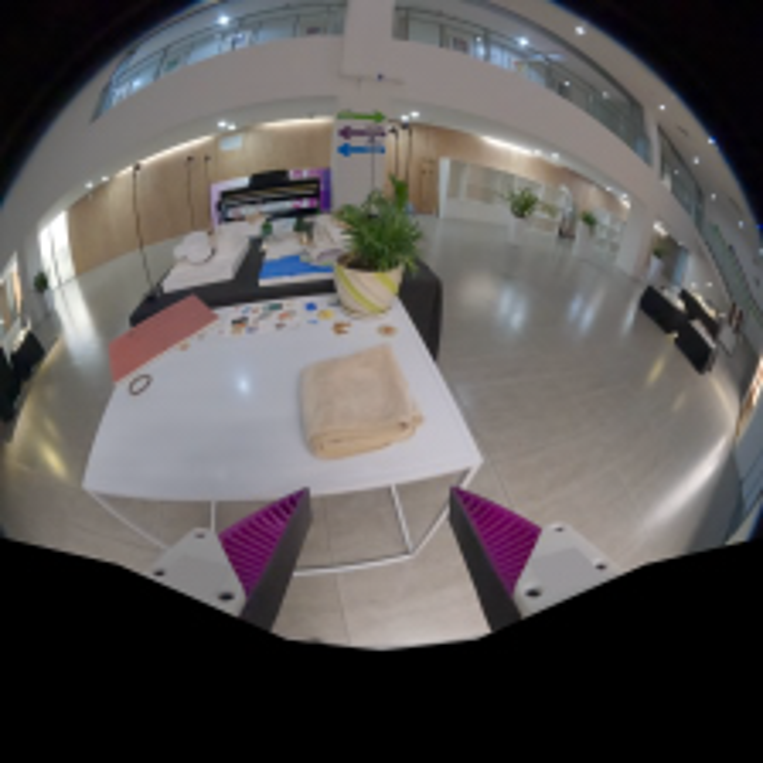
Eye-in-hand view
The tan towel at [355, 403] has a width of 193 millimetres.
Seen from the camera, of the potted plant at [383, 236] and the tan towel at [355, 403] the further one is the potted plant.
